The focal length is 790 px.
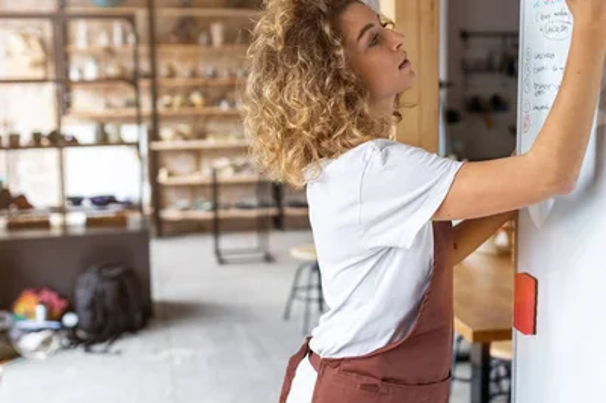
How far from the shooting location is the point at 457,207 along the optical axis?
1190mm

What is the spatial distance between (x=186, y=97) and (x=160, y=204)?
3.50 feet

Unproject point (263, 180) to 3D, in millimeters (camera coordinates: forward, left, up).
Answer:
(7646, 377, 205)

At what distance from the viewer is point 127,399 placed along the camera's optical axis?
375cm

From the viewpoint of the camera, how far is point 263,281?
19.1 ft

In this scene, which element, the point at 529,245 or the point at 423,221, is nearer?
the point at 423,221

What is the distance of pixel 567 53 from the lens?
126 cm

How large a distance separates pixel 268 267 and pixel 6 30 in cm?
328

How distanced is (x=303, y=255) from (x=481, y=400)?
2.31 meters

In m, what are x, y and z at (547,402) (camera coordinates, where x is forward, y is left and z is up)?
(1.44, -0.45, -0.37)

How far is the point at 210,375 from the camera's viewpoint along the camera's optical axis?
4.02 meters

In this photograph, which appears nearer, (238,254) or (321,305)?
(321,305)

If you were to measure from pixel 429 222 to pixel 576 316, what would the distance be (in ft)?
0.99

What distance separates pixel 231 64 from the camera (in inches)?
305

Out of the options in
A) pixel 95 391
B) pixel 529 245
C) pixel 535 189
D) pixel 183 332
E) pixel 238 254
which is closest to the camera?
pixel 535 189

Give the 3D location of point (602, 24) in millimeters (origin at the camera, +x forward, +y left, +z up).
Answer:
(1144, -445, 263)

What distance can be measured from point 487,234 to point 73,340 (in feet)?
11.5

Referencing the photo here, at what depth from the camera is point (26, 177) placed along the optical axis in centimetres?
744

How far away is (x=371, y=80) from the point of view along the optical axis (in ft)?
4.47

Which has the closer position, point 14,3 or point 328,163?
point 328,163

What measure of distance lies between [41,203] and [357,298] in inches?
259

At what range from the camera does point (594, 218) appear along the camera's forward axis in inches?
49.2

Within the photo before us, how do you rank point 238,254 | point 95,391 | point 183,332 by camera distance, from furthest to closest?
point 238,254 → point 183,332 → point 95,391
